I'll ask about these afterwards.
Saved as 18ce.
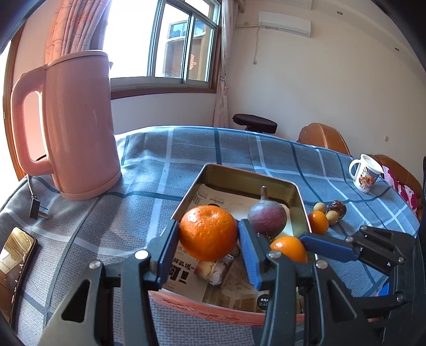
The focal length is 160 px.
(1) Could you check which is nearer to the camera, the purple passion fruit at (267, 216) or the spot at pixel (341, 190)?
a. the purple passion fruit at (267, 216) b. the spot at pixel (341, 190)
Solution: a
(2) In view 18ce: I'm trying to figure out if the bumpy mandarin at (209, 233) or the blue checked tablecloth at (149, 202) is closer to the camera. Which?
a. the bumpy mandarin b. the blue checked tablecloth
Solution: a
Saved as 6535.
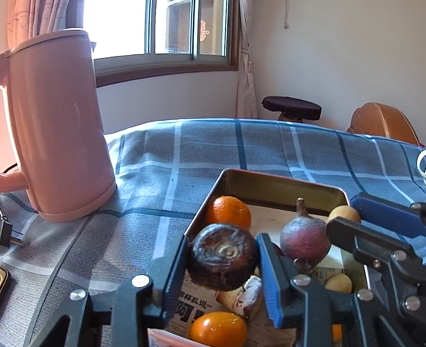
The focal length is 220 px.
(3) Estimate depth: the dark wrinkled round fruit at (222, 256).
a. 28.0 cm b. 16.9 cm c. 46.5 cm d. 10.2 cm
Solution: d
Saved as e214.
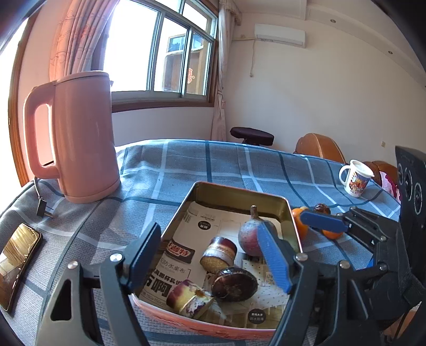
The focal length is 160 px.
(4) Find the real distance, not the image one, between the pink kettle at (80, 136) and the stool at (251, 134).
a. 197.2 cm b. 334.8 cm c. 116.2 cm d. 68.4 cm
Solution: a
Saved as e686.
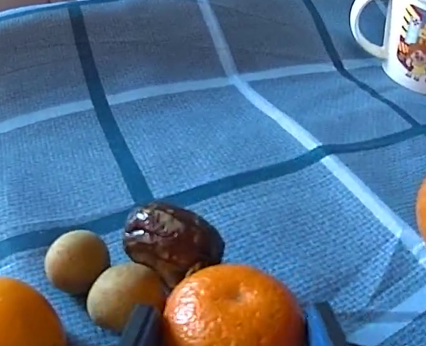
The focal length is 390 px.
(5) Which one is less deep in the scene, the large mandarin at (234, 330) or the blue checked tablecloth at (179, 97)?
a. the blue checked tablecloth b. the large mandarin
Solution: b
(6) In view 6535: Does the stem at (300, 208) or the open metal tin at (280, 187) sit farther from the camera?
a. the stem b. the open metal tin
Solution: b
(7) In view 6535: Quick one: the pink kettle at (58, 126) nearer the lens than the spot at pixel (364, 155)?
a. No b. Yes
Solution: b
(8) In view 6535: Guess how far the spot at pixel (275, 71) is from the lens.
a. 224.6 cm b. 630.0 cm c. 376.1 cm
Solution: a
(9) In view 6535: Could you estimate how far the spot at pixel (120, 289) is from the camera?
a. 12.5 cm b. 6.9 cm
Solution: b
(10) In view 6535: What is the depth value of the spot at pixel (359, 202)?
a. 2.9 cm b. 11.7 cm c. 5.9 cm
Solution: b
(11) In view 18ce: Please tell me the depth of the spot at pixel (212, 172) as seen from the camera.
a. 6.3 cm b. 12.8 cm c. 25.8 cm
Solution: c
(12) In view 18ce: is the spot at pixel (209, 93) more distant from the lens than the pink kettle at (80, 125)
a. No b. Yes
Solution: b
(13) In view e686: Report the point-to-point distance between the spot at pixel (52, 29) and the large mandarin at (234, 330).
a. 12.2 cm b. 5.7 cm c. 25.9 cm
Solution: c
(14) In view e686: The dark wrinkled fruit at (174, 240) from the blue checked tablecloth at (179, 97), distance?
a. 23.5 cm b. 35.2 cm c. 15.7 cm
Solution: c
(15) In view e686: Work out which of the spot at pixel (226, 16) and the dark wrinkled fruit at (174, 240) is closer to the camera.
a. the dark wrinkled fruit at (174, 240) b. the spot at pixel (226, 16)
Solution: a
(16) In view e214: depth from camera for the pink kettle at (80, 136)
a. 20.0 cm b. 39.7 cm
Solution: a
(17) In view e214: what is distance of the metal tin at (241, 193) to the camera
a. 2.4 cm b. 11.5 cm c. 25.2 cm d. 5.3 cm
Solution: c
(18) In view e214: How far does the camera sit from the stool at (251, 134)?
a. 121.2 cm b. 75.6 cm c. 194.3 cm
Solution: c
